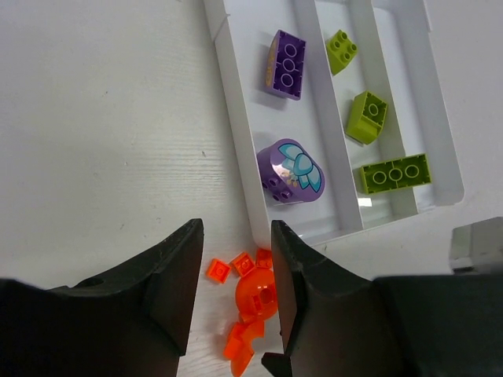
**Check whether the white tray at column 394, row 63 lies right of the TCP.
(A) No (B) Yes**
(B)

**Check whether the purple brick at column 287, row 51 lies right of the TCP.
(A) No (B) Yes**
(B)

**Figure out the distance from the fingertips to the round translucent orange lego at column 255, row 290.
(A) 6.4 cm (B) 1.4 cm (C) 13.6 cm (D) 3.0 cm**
(C)

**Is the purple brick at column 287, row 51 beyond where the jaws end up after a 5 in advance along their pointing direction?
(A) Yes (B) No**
(A)

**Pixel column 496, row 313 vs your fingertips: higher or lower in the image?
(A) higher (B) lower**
(B)

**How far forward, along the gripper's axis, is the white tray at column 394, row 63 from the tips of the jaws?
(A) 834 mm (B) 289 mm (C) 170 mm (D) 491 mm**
(B)

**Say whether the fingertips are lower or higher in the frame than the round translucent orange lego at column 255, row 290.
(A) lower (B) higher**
(B)

